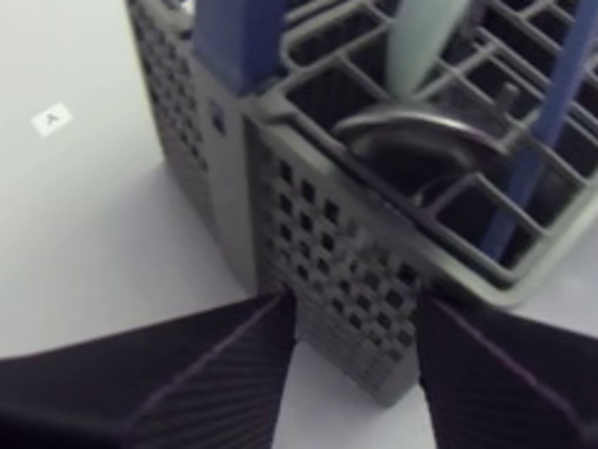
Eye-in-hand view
distance camera the spot at pixel (182, 100)
(Unit: centimeters)
Answer:
16.7 centimeters
At what distance from the camera does the spot at pixel (70, 63) appear (centimeters)?
Answer:
27.2 centimeters
How far does the spot at pixel (358, 447) lie from the point of view of this shot (centimeters)?
Answer:
19.0 centimeters
